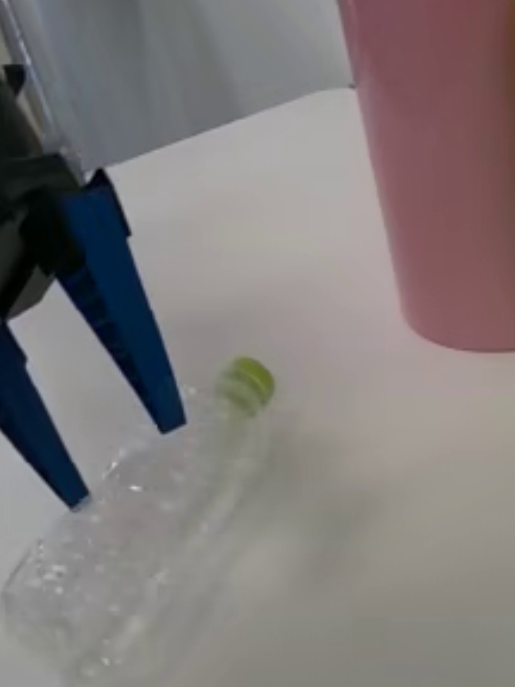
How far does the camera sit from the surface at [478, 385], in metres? Approx. 0.526 m
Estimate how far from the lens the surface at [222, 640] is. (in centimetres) Approx. 40.4 cm
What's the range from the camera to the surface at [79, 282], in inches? Approx. 14.0 in
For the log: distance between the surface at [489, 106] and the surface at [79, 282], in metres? Approx. 0.228 m
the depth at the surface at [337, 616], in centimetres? Approx. 40.1 cm
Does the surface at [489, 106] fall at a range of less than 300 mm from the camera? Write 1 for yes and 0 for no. 0
